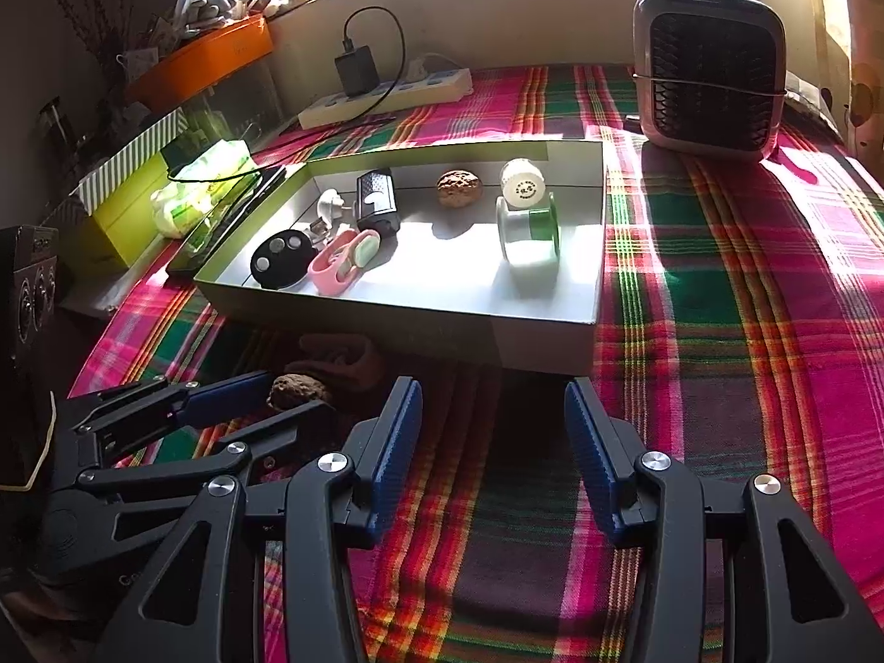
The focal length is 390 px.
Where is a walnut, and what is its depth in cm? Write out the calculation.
Location: (459, 189)
Edge pixels: (437, 192), (481, 185)
Apparent span = sqrt((481 - 437)**2 + (192 - 185)**2) = 45 px
Actual span ~ 2.8 cm
Depth = focal length * actual span / apparent span = 390 * 2.8 / 45 = 24.3 cm
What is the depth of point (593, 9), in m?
0.431
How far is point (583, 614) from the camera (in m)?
0.091
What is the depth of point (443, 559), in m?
0.113
